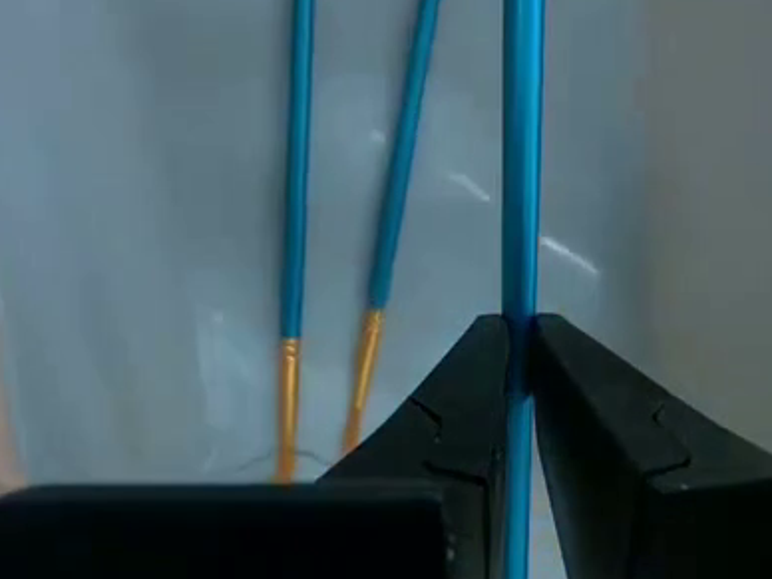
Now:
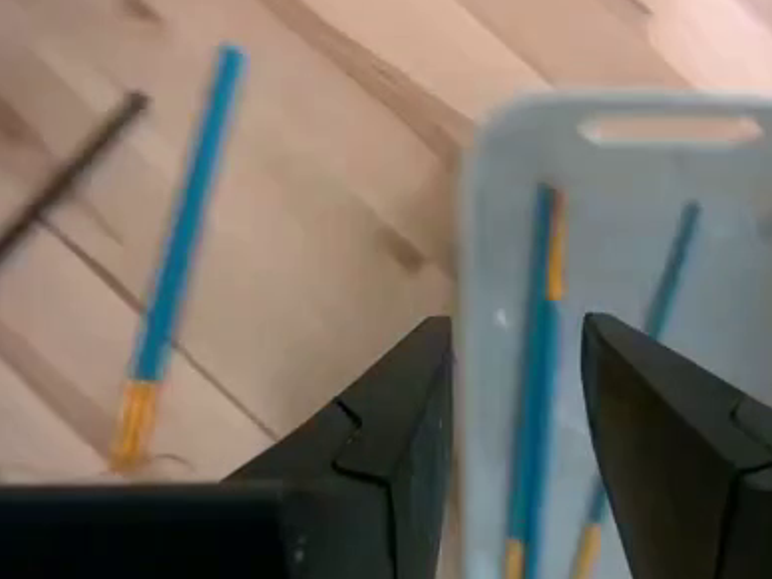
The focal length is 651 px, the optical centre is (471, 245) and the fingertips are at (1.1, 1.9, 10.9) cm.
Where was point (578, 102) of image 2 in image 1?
out of view
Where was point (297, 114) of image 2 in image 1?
out of view
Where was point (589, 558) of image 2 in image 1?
[371, 354]
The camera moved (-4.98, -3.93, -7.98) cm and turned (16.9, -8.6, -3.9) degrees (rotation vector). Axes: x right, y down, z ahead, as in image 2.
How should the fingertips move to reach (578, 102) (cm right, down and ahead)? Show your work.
Same point in image 1: out of view, so can't triangulate
Estimated depth ≈ 18.6 cm
Right of the camera = (x - centre x) · depth / focal length = (578 - 471) · 18.6 / 651 = 3.1 cm
Down from the camera = (y - centre y) · depth / focal length = (102 - 245) · 18.6 / 651 = -4.1 cm
From the fingertips = (right, down, depth) - fingertips = (3.1, -4.1, 18.6) - (1.1, 1.9, 10.9) = (2.0, -6.0, 7.7) cm
Between the fingers? no
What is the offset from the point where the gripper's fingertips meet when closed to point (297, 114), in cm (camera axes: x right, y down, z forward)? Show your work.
Same point in image 1: out of view, so can't triangulate
Estimated depth ≈ 25.7 cm
Right of the camera = (x - centre x) · depth / focal length = (297 - 471) · 25.7 / 651 = -6.9 cm
Down from the camera = (y - centre y) · depth / focal length = (114 - 245) · 25.7 / 651 = -5.2 cm
From the fingertips = (right, down, depth) - fingertips = (-6.9, -5.2, 25.7) - (1.1, 1.9, 10.9) = (-8.0, -7.1, 14.8) cm
Between the fingers? no
